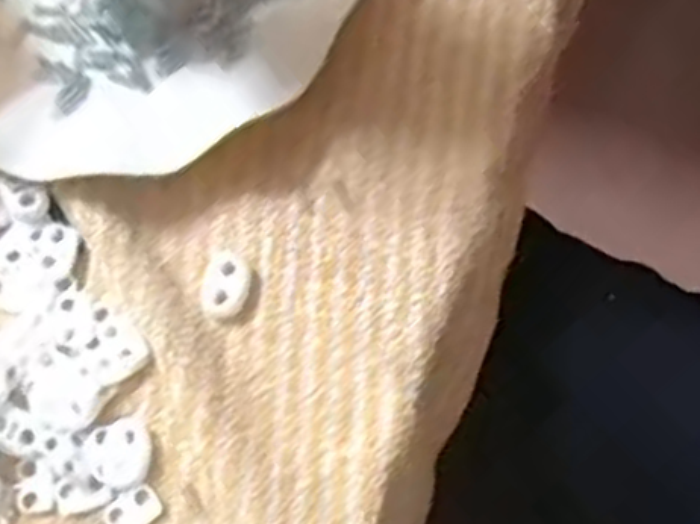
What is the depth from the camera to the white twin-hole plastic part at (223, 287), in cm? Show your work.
Edge pixels: (227, 253), (227, 322)
Real size across the view ≈ 2.3 cm
Size in pixels = 322 − 253 = 69 px
Focal length ≈ 1000 px
Distance from the camera = focal length × real size ÷ size in pixels = 1000 × 2.3 ÷ 69 = 33.3 cm
